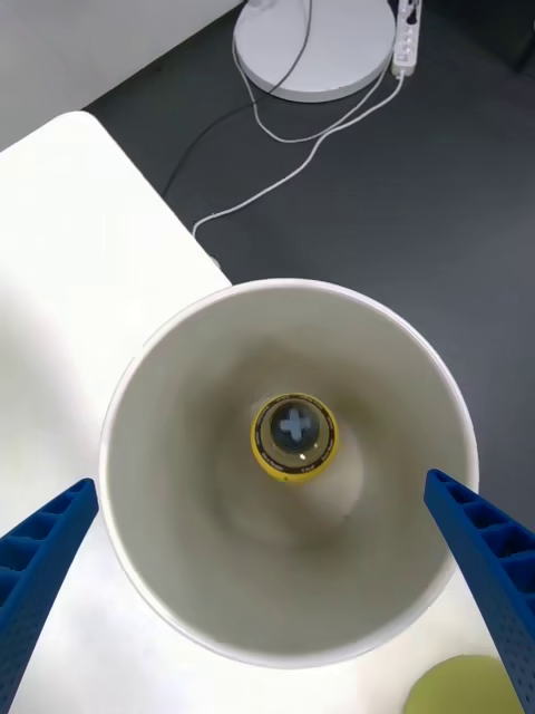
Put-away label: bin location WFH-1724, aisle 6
Question: Pick the farther one: the spot at column 294, row 435 or the point at column 166, row 85. Answer in a sentence.
Answer: The point at column 166, row 85 is deeper.

Question: Compute the norm of the vector from the spot at column 294, row 435 to the point at column 84, row 189. Give it in inches. Answer in a sentence.
Answer: It comes to 19.2 inches.

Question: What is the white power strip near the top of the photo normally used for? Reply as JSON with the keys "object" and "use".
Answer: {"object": "power strip", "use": "supplying electricity to several plugged-in devices"}

Question: Please tell me the depth of the point at column 37, row 253 as seen from the camera. Give it in inches. Tell me briefly.
Answer: 21.7 inches.

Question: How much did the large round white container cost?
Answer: The photo can't show what the container cost.

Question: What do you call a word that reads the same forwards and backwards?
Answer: A palindrome

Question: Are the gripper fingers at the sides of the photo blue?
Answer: Yes, the gripper fingers on both sides are blue.

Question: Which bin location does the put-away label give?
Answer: The label gives bin location WFH-1724.

